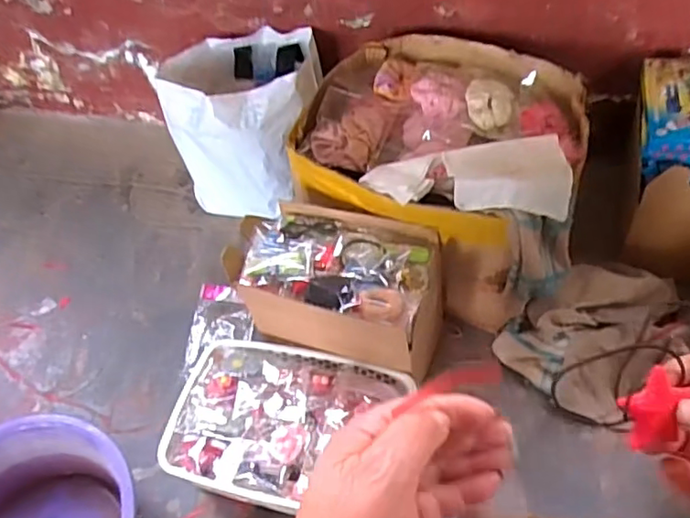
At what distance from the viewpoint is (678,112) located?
799 millimetres

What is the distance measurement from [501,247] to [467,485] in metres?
0.46

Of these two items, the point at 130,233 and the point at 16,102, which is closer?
the point at 130,233

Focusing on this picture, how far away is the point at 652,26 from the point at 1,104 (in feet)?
4.26

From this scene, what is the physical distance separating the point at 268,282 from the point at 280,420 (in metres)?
0.17

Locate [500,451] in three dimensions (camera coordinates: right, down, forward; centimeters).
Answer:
(8.1, 10.1, 31.3)

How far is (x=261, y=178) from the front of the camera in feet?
3.32

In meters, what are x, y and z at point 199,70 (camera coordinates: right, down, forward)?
(-0.245, -0.318, 1.010)

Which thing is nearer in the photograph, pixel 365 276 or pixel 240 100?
pixel 365 276

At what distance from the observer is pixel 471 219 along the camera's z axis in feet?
2.33

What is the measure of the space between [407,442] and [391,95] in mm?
710

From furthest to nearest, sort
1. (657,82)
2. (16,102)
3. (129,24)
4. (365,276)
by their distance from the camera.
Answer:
(16,102) → (129,24) → (657,82) → (365,276)

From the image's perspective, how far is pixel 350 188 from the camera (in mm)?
776

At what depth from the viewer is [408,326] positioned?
684 millimetres

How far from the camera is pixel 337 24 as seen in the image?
1015mm

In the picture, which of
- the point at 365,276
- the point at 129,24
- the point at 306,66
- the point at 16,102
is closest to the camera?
the point at 365,276

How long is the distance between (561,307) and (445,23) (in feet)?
1.60

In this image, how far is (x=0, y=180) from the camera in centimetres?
123.4

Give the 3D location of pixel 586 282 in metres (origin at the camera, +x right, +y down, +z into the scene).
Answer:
(0.346, 0.033, 0.856)

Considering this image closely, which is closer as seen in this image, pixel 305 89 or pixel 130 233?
pixel 305 89

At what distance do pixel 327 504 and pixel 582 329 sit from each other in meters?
0.68

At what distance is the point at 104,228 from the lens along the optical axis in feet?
3.70

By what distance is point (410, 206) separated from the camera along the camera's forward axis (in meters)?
0.72
